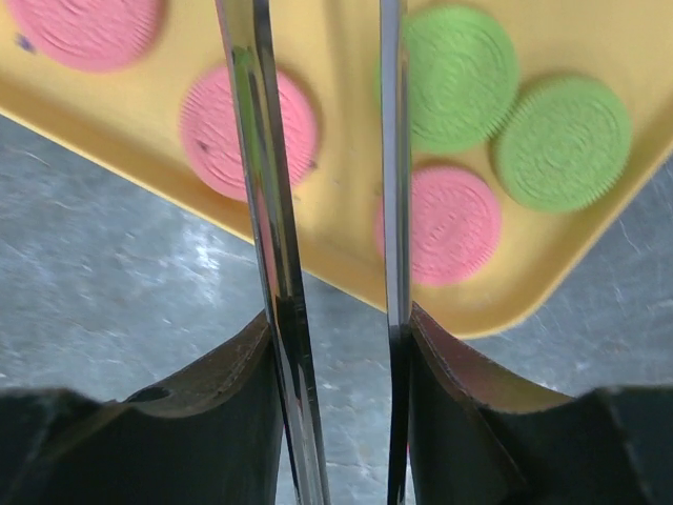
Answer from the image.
Tell me how far into the scene the tray @ (337,126) sits, measured from the camera. I need it in millimetres. 152
Can you estimate how far the tray @ (337,126) is from the flat macaron @ (436,224) in millimetres? 48
Depth estimate for the flat macaron @ (436,224), please. I need it in millimetres. 158
